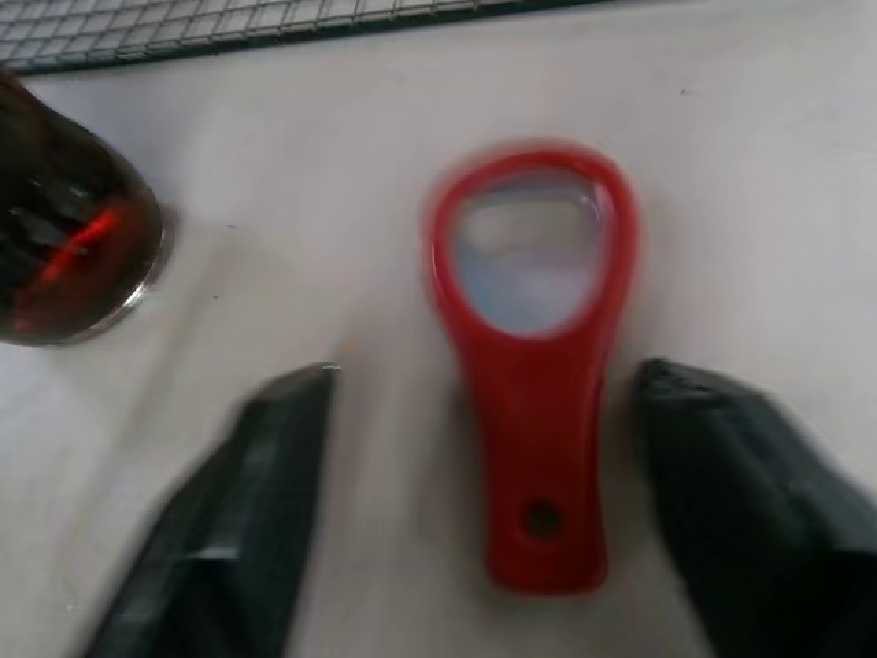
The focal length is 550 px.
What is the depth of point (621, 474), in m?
0.09
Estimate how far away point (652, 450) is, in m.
0.09
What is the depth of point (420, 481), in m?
0.10
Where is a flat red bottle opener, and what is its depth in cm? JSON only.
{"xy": [535, 357], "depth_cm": 9.7}
